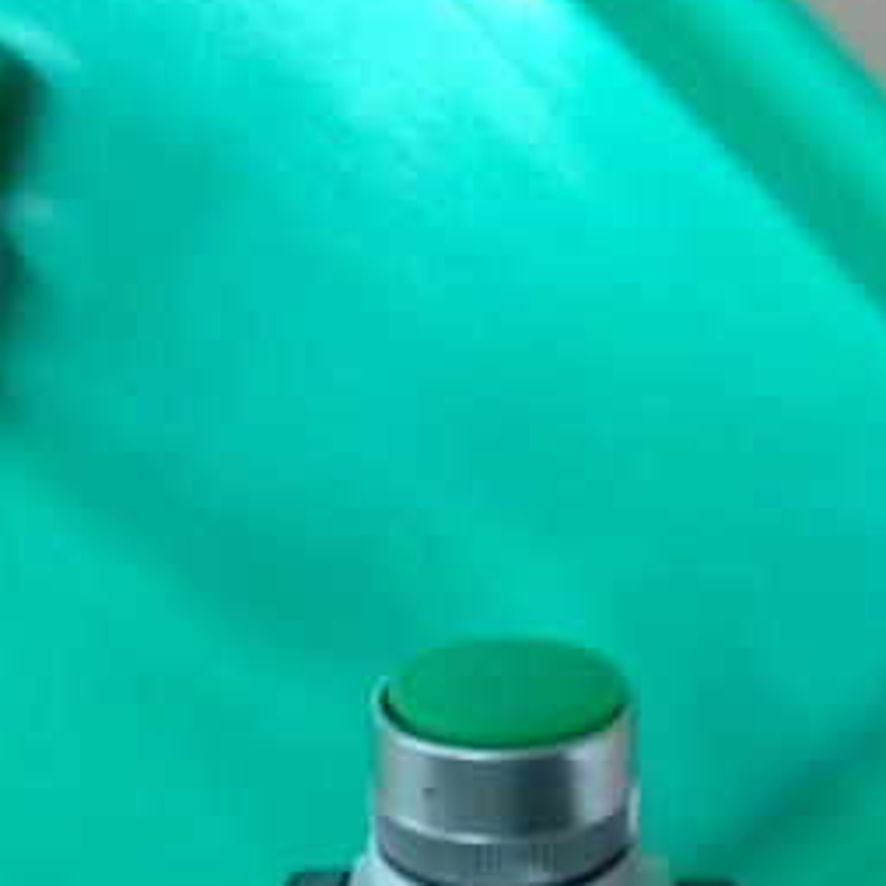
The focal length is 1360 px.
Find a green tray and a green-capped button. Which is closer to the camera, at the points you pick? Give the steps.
Green tray: at (488, 278), depth ≈ 22.1 cm
Green-capped button: at (502, 691), depth ≈ 14.0 cm
Comparison: 14.0 < 22.1
Answer: green-capped button
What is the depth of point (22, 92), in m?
0.220
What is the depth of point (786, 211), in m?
0.214
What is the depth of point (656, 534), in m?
0.229
